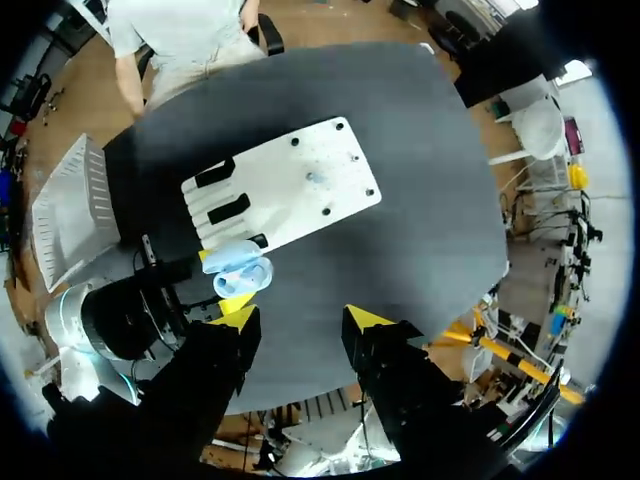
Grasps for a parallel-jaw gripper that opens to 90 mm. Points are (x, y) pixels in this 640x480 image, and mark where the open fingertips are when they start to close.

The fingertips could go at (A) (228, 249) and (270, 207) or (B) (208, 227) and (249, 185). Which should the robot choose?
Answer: B

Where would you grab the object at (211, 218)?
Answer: [[226, 197], [237, 223]]

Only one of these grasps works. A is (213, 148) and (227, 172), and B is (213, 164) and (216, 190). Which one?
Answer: B

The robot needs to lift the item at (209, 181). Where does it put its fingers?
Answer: [[214, 163], [222, 187]]

